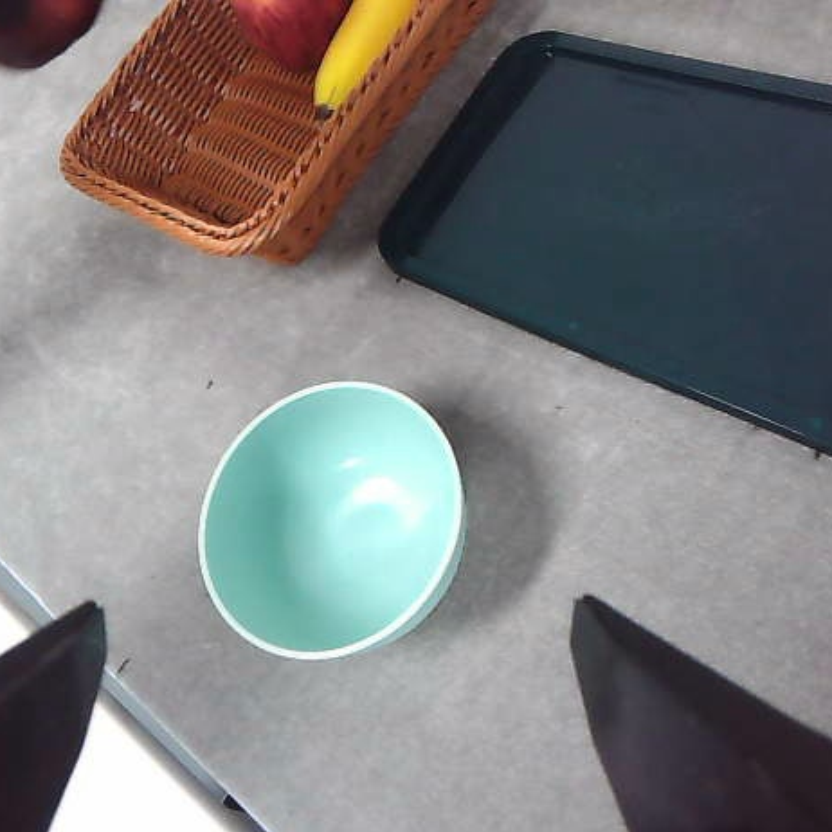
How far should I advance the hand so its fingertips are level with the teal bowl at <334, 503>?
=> Along where the gripper points, the separation between its tips and the teal bowl at <334, 503> is 0.237 m.
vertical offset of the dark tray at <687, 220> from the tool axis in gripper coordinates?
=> For the arm to point straight at the dark tray at <687, 220>, its up/down shift in the gripper's own frame is 0.026 m up.
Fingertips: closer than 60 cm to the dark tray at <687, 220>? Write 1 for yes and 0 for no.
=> 1
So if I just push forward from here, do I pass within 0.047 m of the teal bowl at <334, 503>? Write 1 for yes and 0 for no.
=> 0
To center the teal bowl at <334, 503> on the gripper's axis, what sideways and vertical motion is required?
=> Aligning the claw with the teal bowl at <334, 503> in the end effector's frame takes 0.003 m to the left and 0.098 m down.
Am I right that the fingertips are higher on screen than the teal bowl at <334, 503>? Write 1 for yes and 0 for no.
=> 0.
